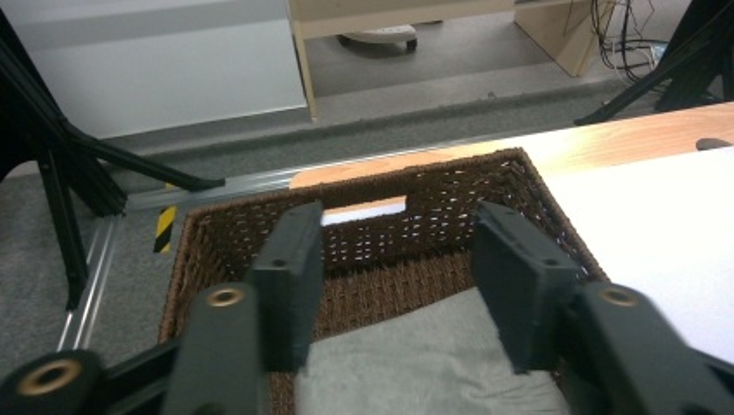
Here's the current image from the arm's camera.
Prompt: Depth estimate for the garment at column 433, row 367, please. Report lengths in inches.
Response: 10.9 in.

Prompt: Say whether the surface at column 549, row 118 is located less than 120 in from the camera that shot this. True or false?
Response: True.

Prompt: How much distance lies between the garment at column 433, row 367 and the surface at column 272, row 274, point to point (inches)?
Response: 9.5 in.

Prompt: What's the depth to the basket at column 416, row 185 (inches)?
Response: 11.9 in.

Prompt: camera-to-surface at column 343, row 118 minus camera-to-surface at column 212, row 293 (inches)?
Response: 59.0 in.

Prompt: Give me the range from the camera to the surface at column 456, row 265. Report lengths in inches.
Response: 14.4 in.

